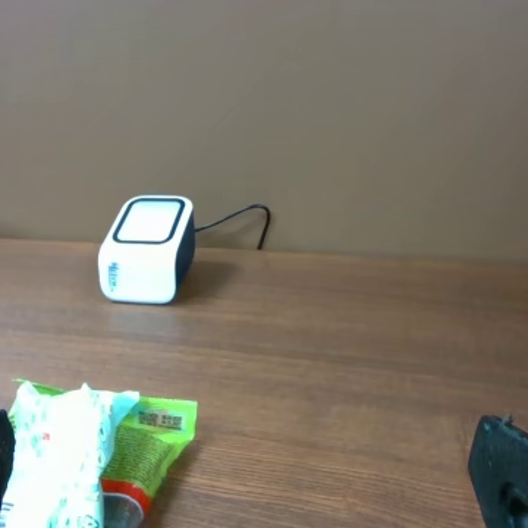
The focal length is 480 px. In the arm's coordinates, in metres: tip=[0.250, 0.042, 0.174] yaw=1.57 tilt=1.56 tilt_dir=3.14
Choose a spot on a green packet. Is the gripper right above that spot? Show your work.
Green packet: pixel (156, 426)
Going straight down, the gripper lands: below the picture
Error right in the picture ≈ -0.065 m
Error up in the picture ≈ 0.176 m
Picture right, in the arm's axes = (cos(yaw), sin(yaw)) = (cos(1.57), sin(1.57)) = (0.001, 1.000)
Picture up, in the arm's axes = (-sin(yaw), cos(yaw)) = (-1.000, 0.001)
Move = error right × picture right + error up × picture up = -0.065 × (0.001, 1.000) + 0.176 × (-1.000, 0.001) = (-0.176, -0.065) m
New position = tip + move = (0.250, 0.042) + (-0.176, -0.065) = (0.074, -0.023) m
Distance to move = √((-0.176)² + (-0.065)²) = 0.188 m
Lined up (within 0.02 m)? 0.188 ≥ 0.02, so no
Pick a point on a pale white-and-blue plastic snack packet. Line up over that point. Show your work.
Pale white-and-blue plastic snack packet: pixel (65, 424)
Going straight down, the gripper lands: below the picture
Error right in the picture ≈ -0.113 m
Error up in the picture ≈ 0.147 m
Picture right, in the arm's axes = (cos(yaw), sin(yaw)) = (cos(1.57), sin(1.57)) = (0.001, 1.000)
Picture up, in the arm's axes = (-sin(yaw), cos(yaw)) = (-1.000, 0.001)
Move = error right × picture right + error up × picture up = -0.113 × (0.001, 1.000) + 0.147 × (-1.000, 0.001) = (-0.147, -0.113) m
New position = tip + move = (0.250, 0.042) + (-0.147, -0.113) = (0.103, -0.071) m
Distance to move = √((-0.147)² + (-0.113)²) = 0.185 m
Lined up before the move (within 0.02 m)? 0.185 ≥ 0.02, so no
